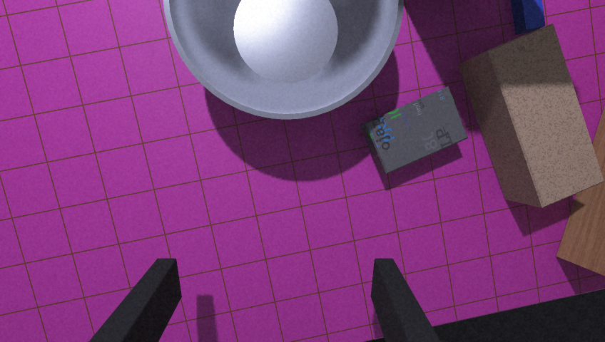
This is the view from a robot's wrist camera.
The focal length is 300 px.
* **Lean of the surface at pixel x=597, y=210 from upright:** 0°
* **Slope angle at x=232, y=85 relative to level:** 57°
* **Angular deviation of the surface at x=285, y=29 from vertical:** 90°
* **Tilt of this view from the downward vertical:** 5°
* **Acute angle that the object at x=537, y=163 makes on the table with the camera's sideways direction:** 67°
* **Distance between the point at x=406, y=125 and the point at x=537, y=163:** 7 centimetres
